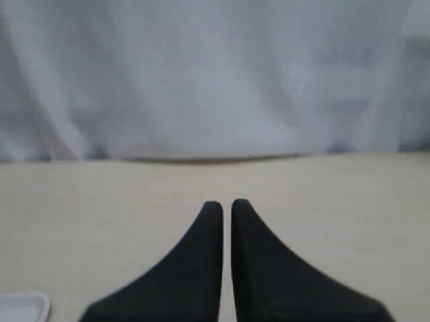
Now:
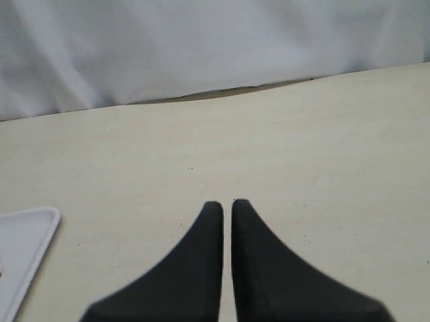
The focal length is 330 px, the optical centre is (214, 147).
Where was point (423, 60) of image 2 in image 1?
[397, 151]
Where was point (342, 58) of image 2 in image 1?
[325, 142]
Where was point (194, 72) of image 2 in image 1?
[187, 139]
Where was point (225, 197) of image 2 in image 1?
hidden
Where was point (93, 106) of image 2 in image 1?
[84, 158]
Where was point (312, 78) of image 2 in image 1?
[296, 156]
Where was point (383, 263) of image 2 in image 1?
out of view
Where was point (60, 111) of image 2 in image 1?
[50, 159]
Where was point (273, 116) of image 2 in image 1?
[258, 195]
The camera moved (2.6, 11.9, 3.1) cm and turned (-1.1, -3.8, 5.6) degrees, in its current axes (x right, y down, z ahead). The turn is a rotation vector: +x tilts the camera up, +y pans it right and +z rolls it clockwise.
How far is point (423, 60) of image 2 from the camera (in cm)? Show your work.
Same point in image 1: (397, 151)
Lens distortion: small
Corrected for the turn = (397, 151) rotated by (1.1, 3.8, -5.6) degrees = (426, 125)
Parallax in y = 125 - 60 = 65 px
Pixels from centre = 125 - 147 = -22 px
Depth = (focal length * move down - pixels from centre * move ahead) / parallax = (330 * 11.9 - (-22) * 3.1) / 65 = (3927 - (-68.2)) / 65 = 3995.2 / 65 = 61.5 cm
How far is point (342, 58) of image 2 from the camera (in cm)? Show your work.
Same point in image 1: (325, 142)
Lens distortion: small
Corrected for the turn = (325, 142) rotated by (1.1, 3.8, -5.6) degrees = (349, 123)
Parallax in y = 123 - 58 = 65 px
Pixels from centre = 123 - 147 = -24 px
Depth = (focal length * move down - pixels from centre * move ahead) / parallax = (330 * 11.9 - (-24) * 3.1) / 65 = (3927 - (-74.4)) / 65 = 4001.4 / 65 = 61.6 cm
